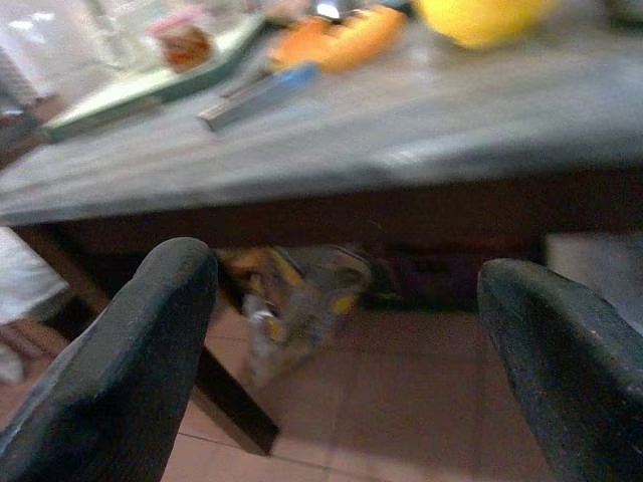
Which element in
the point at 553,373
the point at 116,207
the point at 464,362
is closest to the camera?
the point at 553,373

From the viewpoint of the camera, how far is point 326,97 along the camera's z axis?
0.297 metres

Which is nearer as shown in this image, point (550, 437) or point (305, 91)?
point (550, 437)

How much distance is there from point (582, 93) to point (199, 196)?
0.712ft

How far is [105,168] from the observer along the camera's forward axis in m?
0.356

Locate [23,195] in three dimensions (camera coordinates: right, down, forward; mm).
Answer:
(-286, -41, 385)

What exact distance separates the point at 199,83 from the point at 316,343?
0.689 meters

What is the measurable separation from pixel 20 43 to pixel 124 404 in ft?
4.609

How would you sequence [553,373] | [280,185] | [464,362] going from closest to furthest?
[553,373] < [280,185] < [464,362]

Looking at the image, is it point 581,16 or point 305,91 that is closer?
point 581,16

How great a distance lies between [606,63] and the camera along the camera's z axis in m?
0.203

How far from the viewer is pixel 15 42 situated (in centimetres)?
109.1

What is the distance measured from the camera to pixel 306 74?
0.326m

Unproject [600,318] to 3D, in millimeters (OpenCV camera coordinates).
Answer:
(46, 13, 66)

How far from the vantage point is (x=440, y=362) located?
88.5cm

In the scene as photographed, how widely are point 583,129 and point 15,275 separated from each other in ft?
3.182

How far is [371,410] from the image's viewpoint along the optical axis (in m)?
0.863

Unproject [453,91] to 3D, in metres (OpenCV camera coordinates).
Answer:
(0.076, -0.085, 0.236)

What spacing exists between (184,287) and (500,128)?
169 millimetres

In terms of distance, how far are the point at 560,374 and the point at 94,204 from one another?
32.2 centimetres

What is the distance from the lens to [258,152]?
0.268m

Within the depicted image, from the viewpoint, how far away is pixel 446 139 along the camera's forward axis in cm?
20.1
